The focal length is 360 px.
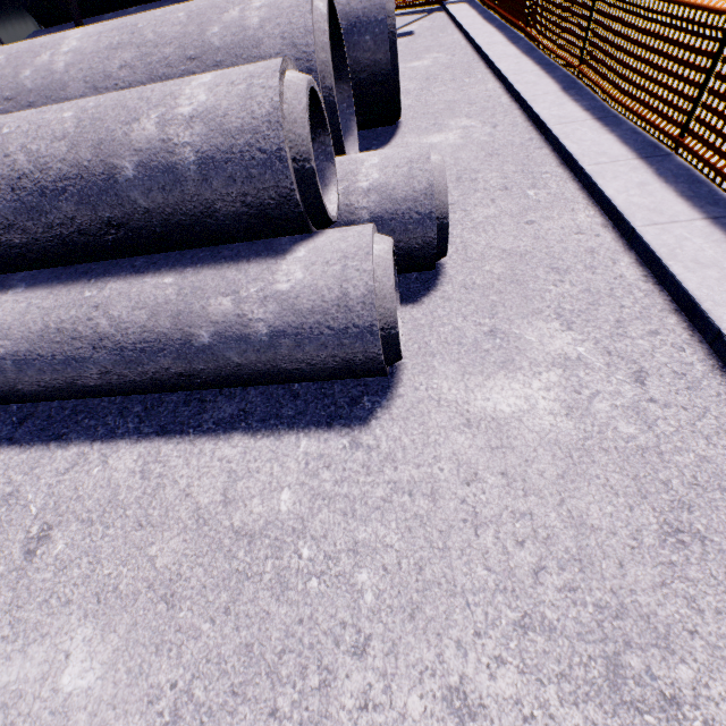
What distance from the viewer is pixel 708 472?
1.95 m

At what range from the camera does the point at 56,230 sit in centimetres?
232

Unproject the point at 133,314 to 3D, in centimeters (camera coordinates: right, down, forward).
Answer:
(-146, -31, 230)

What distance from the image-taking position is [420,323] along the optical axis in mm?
3012

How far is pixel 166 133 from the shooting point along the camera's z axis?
2.02 metres

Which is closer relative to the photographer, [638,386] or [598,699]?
[598,699]

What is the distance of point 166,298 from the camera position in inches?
89.4

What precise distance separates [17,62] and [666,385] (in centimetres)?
641

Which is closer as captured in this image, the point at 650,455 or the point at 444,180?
the point at 650,455

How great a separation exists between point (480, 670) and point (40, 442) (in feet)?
11.0

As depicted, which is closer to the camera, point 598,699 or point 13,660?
point 598,699

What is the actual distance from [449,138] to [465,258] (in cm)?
299

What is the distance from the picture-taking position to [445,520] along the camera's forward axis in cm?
201

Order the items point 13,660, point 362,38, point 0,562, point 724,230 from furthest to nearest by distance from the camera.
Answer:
point 362,38, point 724,230, point 0,562, point 13,660

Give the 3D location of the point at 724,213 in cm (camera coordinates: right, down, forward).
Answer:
(305, -126, 306)

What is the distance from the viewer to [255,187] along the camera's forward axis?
209cm

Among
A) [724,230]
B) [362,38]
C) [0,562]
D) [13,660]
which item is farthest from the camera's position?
[362,38]

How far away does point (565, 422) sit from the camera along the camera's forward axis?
2.26 m

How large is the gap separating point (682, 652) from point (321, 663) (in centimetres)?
156

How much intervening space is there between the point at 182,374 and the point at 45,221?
4.11 ft

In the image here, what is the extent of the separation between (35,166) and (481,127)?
18.0ft

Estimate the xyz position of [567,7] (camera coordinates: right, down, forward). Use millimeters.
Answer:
(3356, -5828, 5949)

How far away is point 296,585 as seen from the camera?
1917mm
